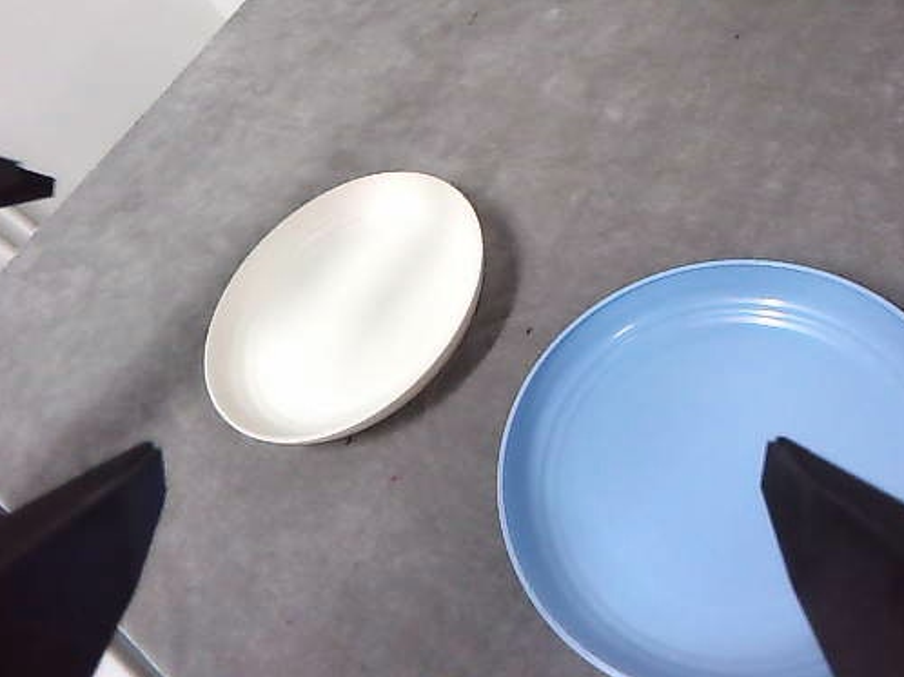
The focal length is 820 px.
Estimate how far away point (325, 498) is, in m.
0.453
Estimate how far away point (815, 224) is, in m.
0.422
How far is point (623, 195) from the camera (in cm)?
48.8
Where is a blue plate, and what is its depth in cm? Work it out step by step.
Location: (739, 472)
Edges: (570, 647), (892, 305)
Span in the image = √((892 − 570)² + (647 − 305)²) = 470 px
Actual span ≈ 19.9 cm
Depth = focal length × actual span ÷ span in the image = 820 × 19.9 ÷ 470 = 34.7 cm
